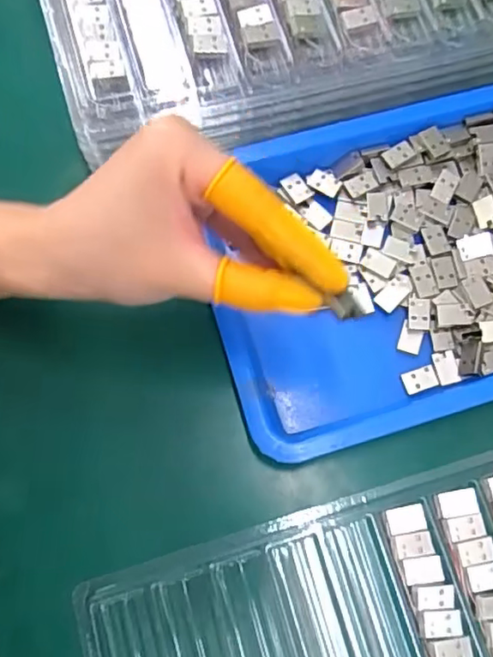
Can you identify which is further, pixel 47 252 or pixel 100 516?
pixel 100 516

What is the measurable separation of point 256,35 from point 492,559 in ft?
0.989

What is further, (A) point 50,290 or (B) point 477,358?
(B) point 477,358

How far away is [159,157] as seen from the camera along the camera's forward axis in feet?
0.700

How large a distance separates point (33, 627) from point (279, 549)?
12.1 cm

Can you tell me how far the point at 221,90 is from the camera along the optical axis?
32.7 cm

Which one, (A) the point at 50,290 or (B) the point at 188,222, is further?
(A) the point at 50,290

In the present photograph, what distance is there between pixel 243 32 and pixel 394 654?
32.9cm

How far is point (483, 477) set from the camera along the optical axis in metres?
0.279

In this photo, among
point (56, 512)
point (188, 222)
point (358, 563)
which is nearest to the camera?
point (188, 222)

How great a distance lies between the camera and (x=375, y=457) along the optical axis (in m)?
0.299

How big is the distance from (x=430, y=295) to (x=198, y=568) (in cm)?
18.5

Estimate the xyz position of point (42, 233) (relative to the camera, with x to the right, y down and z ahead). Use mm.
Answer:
(-78, -36, 234)

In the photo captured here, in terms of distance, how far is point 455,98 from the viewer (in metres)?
0.332

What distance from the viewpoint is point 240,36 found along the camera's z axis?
1.068 feet

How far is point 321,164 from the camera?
1.106ft

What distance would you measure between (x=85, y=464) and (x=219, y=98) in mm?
212

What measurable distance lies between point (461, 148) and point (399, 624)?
263 millimetres

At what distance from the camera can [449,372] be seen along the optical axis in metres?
0.297

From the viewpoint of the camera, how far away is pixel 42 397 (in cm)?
32.1

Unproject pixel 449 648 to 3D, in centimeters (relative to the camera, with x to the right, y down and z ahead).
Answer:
(9.6, 15.1, 25.3)

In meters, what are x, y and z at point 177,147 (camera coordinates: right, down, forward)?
(-0.024, -0.064, 0.213)

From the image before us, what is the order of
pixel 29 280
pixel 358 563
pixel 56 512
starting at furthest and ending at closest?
pixel 56 512
pixel 358 563
pixel 29 280
